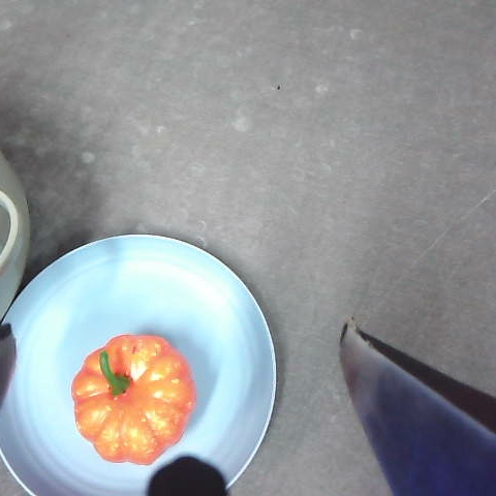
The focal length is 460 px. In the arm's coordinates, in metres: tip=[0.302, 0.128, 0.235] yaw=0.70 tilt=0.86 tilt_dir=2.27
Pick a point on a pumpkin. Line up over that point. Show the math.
Pumpkin: at (133, 398)
Where the gripper would land: (176, 419)
Offset right in the picture ≈ -0.026 m
Offset up in the picture ≈ 0.011 m
Picture right, in the arm's axes = (cos(yaw), sin(yaw)) = (cos(0.70), sin(0.70)) = (0.765, 0.644)
Picture up, in the arm's axes = (-sin(yaw), cos(yaw)) = (-0.644, 0.765)
Move = offset right × picture right + offset up × picture up = -0.026 × (0.765, 0.644) + 0.011 × (-0.644, 0.765) = (-0.027, -0.008) m
New position = tip + move = (0.302, 0.128) + (-0.027, -0.008) = (0.275, 0.120) m
Distance to move = √((-0.027)² + (-0.008)²) = 0.028 m
Lined up already (within 0.02 m)? 0.028 ≥ 0.02, so no
